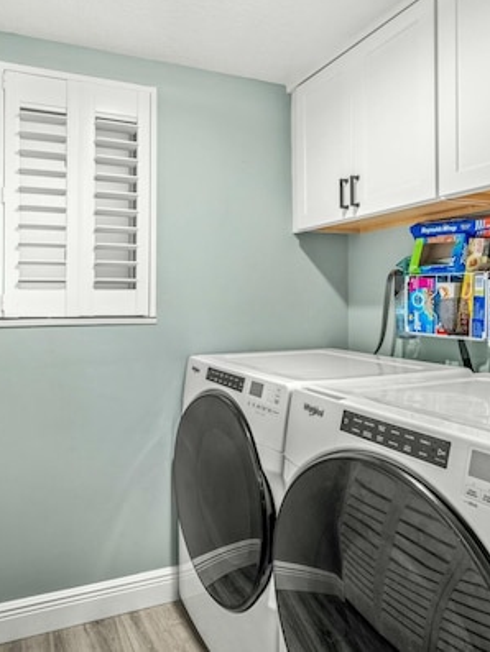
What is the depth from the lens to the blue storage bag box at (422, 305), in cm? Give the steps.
Edge pixels: (420, 274), (420, 335)
Real size across the line of sight ≈ 24.0 cm
Apparent size = 335 − 274 = 61 px
Focal length ≈ 490 px
Distance from the camera = focal length × real size ÷ apparent size = 490 × 24.0 ÷ 61 = 192.8 cm
